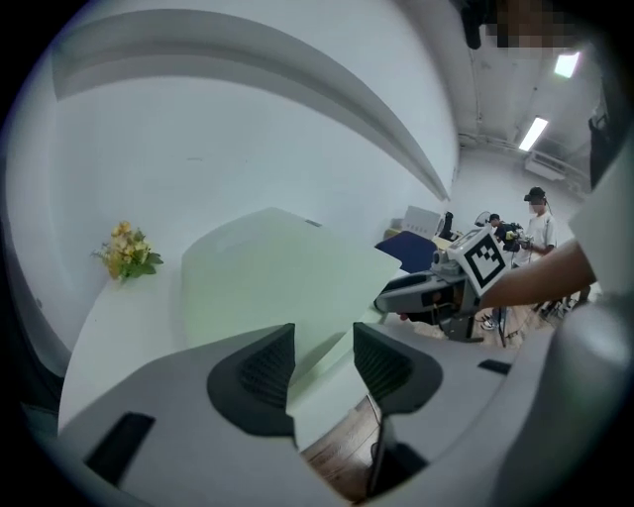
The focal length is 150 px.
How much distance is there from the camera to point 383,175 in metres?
1.009

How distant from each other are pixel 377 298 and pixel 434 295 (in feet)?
0.242

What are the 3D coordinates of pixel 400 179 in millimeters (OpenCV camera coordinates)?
(752, -678, 1199)

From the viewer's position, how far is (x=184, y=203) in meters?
0.377

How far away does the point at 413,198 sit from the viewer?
1.561 m

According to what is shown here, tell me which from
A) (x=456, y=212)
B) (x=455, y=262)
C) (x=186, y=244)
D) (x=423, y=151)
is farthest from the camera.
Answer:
(x=456, y=212)

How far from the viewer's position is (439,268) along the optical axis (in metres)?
0.191

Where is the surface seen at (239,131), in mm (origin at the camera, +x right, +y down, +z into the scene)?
(-272, -416, 389)

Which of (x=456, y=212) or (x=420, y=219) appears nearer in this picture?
(x=420, y=219)

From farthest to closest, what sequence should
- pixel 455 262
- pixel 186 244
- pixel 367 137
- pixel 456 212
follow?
pixel 456 212 > pixel 367 137 > pixel 186 244 > pixel 455 262

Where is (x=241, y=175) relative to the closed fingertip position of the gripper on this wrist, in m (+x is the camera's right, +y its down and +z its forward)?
(-0.286, -0.330, 0.354)

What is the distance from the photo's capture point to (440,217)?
1.011 metres

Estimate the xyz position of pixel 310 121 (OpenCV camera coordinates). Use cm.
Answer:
(-3.7, -57.0, 52.1)

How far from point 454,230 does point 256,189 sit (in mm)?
4373

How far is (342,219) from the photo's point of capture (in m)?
0.900

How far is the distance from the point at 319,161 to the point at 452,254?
0.663 metres

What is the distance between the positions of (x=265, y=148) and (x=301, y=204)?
287 mm

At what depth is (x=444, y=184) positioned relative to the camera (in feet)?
6.323

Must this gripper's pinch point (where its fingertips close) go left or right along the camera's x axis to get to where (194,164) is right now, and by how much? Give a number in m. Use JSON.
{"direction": "left", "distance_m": 0.403}

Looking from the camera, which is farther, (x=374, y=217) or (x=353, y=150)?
(x=374, y=217)

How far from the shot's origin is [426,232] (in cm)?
109.6

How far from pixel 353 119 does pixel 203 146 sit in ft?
2.409

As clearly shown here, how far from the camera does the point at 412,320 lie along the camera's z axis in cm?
22.1

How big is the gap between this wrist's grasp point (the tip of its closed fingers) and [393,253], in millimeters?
874

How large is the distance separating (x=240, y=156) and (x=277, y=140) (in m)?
0.161

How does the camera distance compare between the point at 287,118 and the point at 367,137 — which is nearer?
the point at 287,118
